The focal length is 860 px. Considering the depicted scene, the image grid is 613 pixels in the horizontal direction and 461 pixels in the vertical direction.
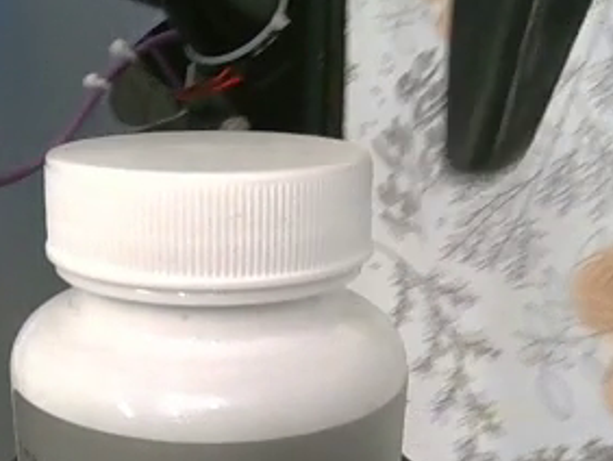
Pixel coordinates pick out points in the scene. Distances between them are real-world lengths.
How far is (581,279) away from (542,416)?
5.7 centimetres

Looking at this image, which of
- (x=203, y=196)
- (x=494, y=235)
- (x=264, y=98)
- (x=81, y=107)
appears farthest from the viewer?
(x=81, y=107)

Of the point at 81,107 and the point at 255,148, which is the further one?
the point at 81,107

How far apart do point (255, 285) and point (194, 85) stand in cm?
42.1

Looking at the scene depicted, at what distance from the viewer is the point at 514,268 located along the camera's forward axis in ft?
1.149

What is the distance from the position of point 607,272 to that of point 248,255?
0.889ft

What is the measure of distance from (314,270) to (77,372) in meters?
0.028

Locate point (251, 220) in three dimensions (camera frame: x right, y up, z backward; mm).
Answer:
(-6, 1, -90)

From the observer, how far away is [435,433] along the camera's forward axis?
1.062ft

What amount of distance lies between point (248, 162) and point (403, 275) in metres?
0.280

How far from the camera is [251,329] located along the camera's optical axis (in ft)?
0.302

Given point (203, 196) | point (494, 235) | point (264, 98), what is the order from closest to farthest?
1. point (203, 196)
2. point (494, 235)
3. point (264, 98)

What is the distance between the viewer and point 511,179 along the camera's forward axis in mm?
376

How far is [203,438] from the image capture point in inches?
3.43

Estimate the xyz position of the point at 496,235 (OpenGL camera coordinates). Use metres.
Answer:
(0.077, -0.003, -0.362)

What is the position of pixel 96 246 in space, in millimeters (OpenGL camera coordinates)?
(-23, -2, -92)

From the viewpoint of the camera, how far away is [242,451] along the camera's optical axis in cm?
8.8

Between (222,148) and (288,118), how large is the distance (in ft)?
1.155

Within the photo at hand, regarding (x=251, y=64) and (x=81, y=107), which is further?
(x=81, y=107)

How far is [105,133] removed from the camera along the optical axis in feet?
1.722

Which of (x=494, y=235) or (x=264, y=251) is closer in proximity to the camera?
(x=264, y=251)

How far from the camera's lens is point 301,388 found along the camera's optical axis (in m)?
0.091

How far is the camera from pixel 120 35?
1.892 feet
